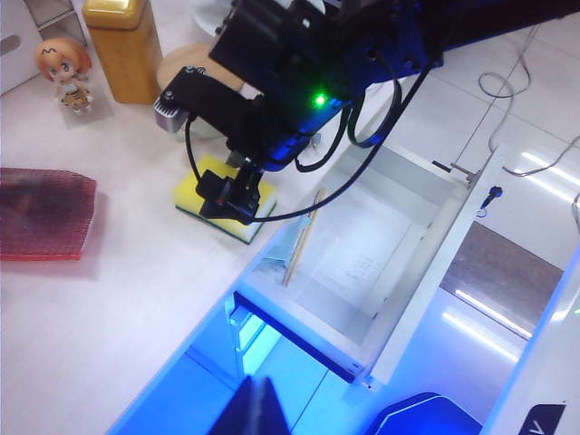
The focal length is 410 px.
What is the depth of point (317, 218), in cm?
70.2
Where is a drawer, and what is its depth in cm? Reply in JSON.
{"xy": [362, 263], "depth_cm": 66.7}
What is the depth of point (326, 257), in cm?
66.6
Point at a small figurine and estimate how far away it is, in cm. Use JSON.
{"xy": [63, 68], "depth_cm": 49.3}
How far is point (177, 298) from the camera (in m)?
0.437
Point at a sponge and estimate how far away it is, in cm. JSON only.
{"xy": [188, 196], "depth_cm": 47.1}
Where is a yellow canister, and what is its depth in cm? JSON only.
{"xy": [122, 41], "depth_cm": 48.9}
